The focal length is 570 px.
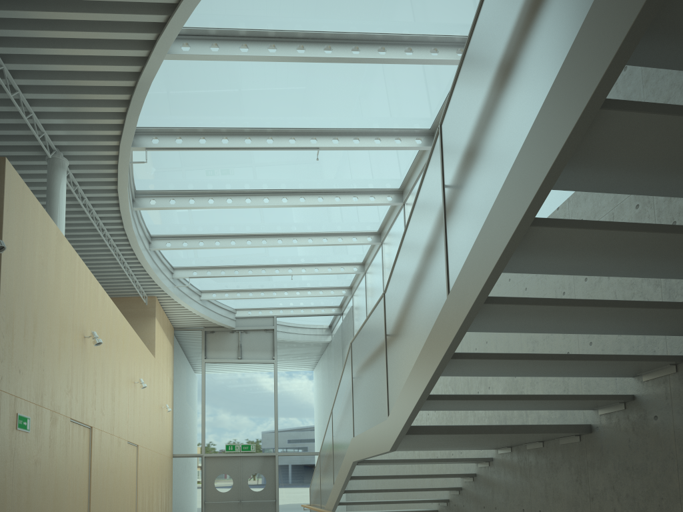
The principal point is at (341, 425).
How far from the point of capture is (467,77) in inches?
107

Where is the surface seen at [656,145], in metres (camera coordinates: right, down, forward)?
(1.11, -0.99, 2.00)

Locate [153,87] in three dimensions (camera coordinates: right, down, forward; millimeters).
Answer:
(-2188, -3948, 6605)

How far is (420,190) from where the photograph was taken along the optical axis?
137 inches

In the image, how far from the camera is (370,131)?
7.87m

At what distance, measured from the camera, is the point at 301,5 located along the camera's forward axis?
18.5 ft

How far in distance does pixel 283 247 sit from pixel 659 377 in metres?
9.41

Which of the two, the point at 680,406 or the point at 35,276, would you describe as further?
the point at 35,276

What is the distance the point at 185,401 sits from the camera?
1550cm

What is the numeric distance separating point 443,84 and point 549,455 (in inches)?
197

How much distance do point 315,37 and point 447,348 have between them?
16.2 ft

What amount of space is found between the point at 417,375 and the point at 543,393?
205 centimetres

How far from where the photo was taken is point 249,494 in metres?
15.5

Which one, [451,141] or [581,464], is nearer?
[451,141]

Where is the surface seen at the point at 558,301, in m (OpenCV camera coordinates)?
(1.06, -0.61, 2.78)

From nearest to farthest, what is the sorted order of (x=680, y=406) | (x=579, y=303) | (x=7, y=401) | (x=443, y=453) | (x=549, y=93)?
(x=549, y=93) < (x=579, y=303) < (x=680, y=406) < (x=7, y=401) < (x=443, y=453)

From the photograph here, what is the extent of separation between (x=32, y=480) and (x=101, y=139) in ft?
13.6

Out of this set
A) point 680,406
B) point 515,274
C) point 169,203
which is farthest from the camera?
point 169,203

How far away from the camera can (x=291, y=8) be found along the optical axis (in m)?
5.66

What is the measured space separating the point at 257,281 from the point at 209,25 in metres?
8.00

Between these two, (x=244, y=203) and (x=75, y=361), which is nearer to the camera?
(x=75, y=361)

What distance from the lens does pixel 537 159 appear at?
2016 millimetres

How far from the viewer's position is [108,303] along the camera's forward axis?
27.9ft
